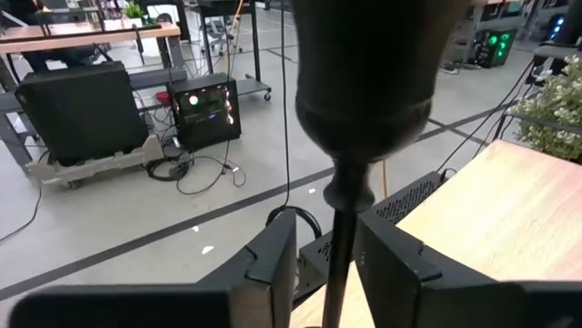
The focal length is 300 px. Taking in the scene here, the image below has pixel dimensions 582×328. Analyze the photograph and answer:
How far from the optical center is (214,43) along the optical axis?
120.87 inches

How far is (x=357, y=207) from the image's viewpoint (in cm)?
6.6

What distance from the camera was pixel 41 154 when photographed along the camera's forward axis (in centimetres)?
199.5

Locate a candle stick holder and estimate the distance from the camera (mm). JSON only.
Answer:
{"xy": [365, 100], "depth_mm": 53}

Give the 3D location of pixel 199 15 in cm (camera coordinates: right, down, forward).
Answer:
(-89.0, -143.0, 277.5)

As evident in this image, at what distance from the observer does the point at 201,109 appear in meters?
2.234

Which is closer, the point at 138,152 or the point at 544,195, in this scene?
the point at 544,195

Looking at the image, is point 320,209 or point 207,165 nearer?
point 320,209

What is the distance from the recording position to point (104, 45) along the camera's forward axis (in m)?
2.053

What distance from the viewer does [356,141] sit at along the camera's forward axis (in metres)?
0.057

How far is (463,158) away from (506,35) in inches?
113.16

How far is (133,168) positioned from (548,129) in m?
2.282

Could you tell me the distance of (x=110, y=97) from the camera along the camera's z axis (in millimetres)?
1831

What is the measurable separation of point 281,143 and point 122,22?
1419 millimetres

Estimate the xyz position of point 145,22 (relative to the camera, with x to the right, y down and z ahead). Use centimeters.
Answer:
(-105.0, -102.2, 206.5)

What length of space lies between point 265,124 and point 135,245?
153.3 cm

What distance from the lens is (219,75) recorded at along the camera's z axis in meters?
2.358
